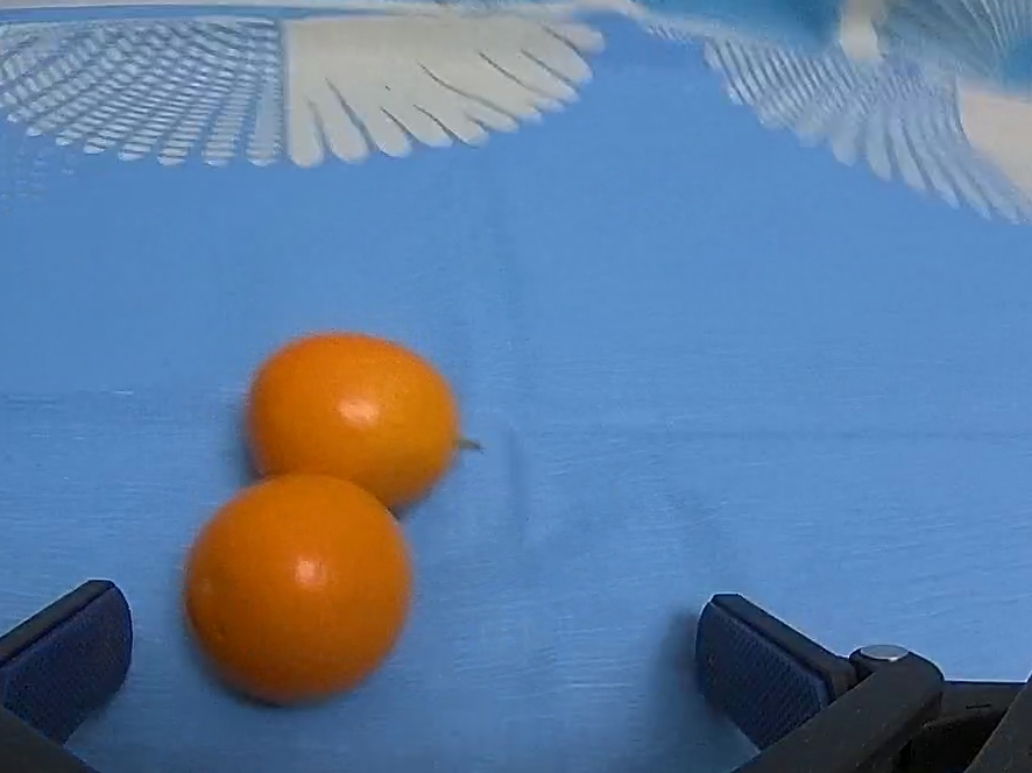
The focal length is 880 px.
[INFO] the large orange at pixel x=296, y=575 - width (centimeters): 3.5
